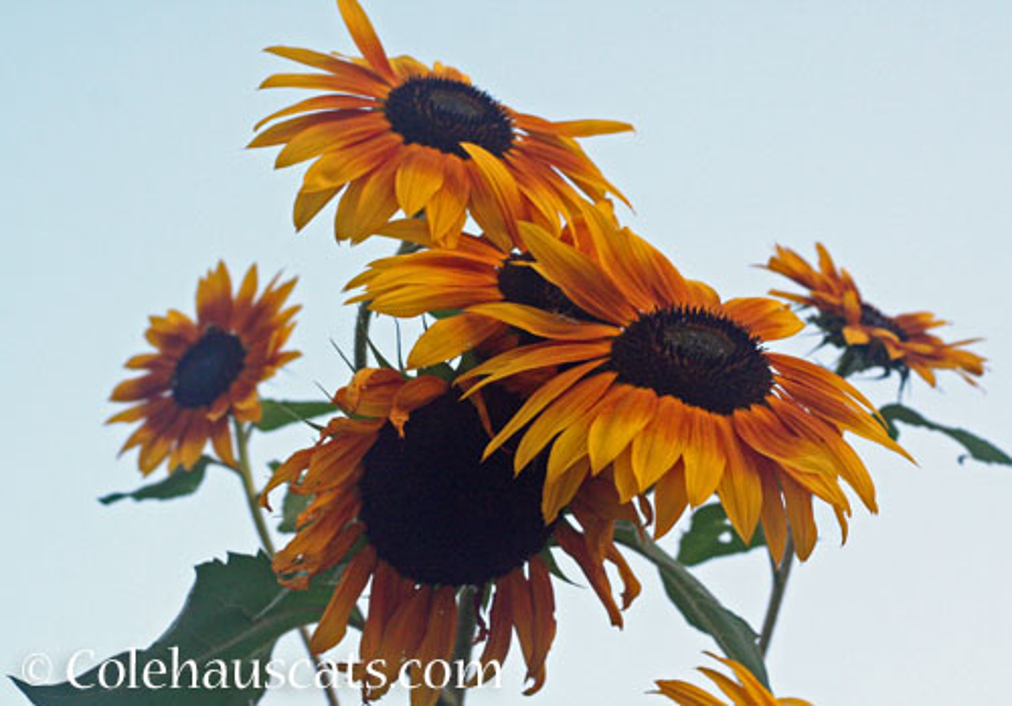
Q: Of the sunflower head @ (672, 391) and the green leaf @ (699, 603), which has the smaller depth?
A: The sunflower head
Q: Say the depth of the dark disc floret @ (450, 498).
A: 62.0 cm
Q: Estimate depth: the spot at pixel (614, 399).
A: 59.7 cm
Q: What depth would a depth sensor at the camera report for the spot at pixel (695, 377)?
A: 62.0 cm
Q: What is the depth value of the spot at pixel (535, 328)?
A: 60.5 cm
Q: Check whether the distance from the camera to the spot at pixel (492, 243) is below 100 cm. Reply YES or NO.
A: YES
